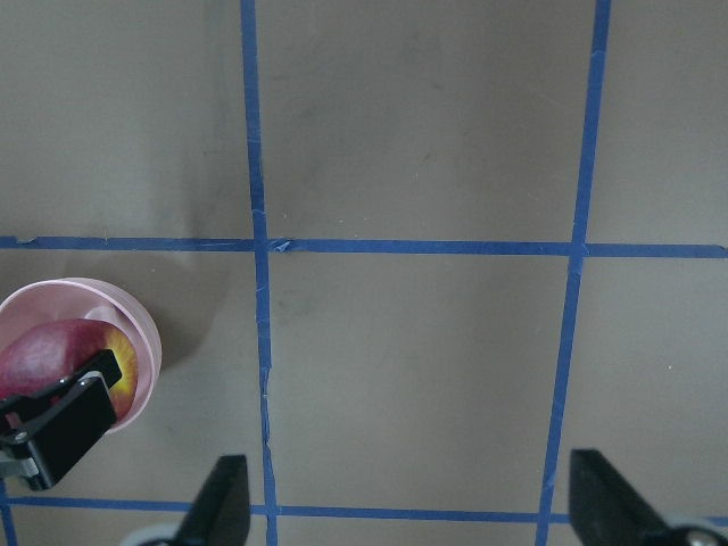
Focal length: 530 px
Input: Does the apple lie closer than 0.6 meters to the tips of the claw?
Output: Yes.
